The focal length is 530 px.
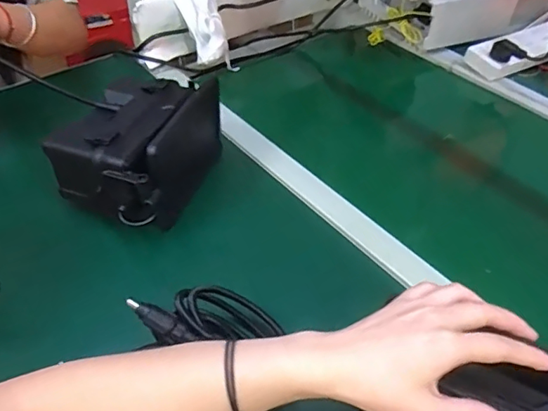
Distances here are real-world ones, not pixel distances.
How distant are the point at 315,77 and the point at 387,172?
0.971 ft

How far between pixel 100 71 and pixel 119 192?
0.407 meters

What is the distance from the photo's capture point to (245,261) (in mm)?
628

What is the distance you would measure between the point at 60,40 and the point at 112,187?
37.5 cm

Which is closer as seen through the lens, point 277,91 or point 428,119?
point 428,119

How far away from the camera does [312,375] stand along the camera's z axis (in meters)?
0.354

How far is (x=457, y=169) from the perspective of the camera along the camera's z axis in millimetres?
946

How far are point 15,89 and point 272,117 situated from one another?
21.54 inches

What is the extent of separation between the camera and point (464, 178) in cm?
94.2

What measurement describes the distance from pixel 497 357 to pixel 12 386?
0.323 metres

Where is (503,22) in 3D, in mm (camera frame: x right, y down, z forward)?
(420, -335, 966)

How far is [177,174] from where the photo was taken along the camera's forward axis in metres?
0.612

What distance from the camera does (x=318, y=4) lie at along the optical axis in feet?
3.431

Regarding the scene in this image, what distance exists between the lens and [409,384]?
1.126ft

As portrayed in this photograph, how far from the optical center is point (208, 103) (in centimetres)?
63.8

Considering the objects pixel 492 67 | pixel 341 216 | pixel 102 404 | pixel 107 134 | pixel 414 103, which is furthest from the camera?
pixel 414 103

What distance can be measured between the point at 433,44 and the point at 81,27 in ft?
1.986

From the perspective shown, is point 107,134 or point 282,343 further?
point 107,134

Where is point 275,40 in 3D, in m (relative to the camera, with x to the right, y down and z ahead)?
(0.002, -0.325, 1.041)

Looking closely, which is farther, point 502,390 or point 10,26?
point 10,26

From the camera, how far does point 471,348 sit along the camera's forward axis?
343 millimetres

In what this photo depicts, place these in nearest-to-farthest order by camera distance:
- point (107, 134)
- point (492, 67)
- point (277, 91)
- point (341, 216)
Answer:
point (107, 134), point (341, 216), point (492, 67), point (277, 91)

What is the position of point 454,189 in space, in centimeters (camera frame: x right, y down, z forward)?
(32.9, -2.9, 95.9)
